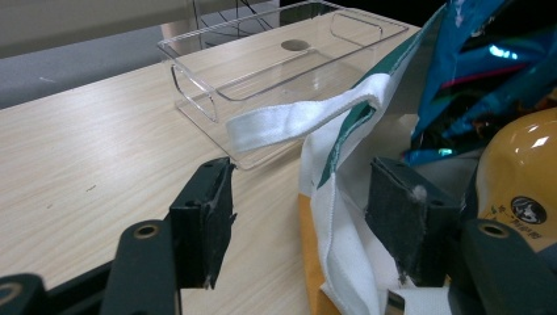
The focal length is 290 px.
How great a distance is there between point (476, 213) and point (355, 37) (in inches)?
14.53

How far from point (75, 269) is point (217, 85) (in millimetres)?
260

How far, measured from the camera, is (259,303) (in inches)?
7.32

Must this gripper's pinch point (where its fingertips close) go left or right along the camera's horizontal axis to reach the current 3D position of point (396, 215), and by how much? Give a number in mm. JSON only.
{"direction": "right", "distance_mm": 24}

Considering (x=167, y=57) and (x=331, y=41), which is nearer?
(x=167, y=57)

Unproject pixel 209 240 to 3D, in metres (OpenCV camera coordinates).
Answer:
(-0.018, 0.022, 0.074)

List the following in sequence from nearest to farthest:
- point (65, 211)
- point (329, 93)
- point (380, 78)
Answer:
point (380, 78) < point (65, 211) < point (329, 93)

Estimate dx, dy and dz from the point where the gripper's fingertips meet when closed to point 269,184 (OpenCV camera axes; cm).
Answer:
(-1.7, 1.8, 14.8)

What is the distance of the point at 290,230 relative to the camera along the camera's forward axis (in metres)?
0.23

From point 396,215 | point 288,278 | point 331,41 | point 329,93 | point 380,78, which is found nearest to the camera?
point 396,215

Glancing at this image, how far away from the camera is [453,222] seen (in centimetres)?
6.9

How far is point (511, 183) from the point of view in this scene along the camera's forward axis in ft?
0.36

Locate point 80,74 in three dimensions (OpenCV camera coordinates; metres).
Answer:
(-1.154, -0.486, 1.661)

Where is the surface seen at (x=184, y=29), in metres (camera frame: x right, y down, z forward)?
(-0.511, -0.702, 1.564)

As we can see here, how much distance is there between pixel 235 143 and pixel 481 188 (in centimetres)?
13.3

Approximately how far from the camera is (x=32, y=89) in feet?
5.03

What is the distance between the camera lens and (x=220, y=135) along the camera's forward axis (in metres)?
0.31

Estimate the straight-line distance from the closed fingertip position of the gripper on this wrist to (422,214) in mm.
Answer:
50

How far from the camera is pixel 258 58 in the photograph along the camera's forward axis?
443 mm

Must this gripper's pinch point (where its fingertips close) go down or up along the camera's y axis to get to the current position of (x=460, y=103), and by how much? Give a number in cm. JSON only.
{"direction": "up", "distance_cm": 3.3}

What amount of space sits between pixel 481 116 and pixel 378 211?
0.293ft

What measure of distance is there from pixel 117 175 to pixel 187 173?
2.57 inches

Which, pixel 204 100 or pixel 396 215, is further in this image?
pixel 204 100

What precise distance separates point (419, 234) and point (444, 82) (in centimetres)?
10.1

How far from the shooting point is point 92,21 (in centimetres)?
121.3

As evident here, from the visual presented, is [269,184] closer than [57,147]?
Yes

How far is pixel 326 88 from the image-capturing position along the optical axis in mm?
313
